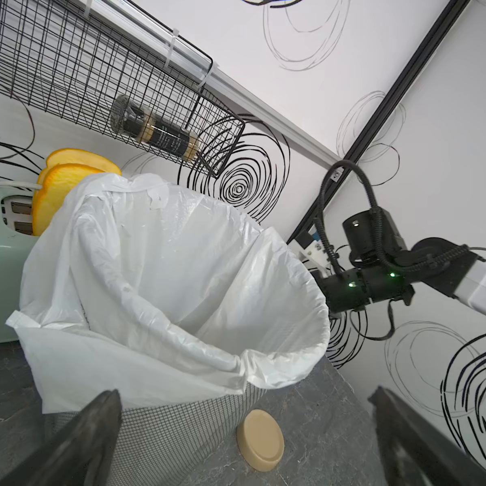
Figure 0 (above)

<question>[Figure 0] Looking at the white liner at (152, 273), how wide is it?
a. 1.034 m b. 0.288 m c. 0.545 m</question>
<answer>b</answer>
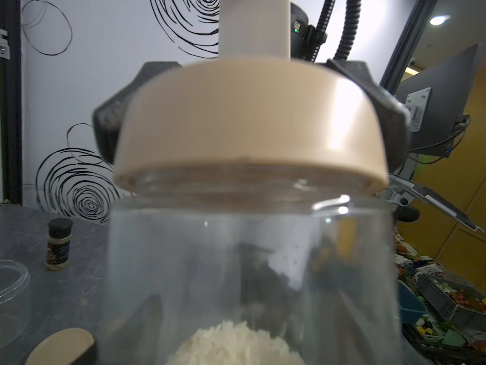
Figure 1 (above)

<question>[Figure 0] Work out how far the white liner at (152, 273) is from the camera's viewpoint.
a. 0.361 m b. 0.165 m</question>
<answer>a</answer>
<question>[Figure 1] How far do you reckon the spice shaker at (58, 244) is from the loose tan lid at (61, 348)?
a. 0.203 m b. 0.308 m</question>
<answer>a</answer>
